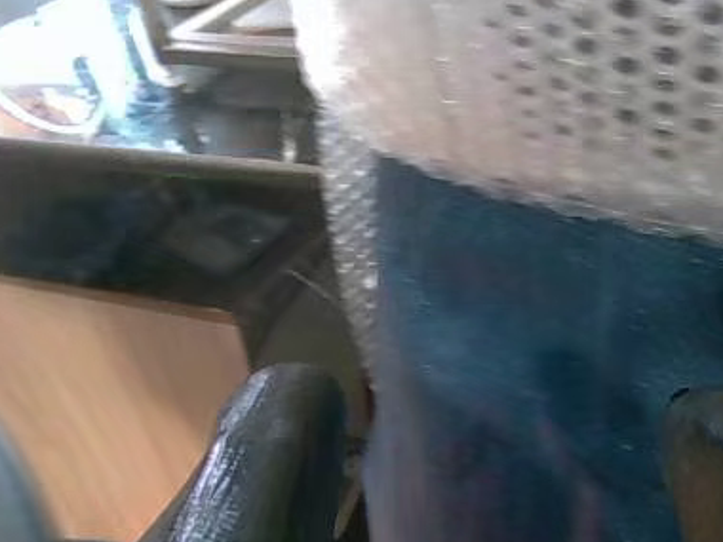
pixel (522,426) depth (from camera)	20 cm
depth of pixel (674,466)	10 cm
pixel (645,90) depth (from camera)	13 cm
pixel (560,345) depth	18 cm
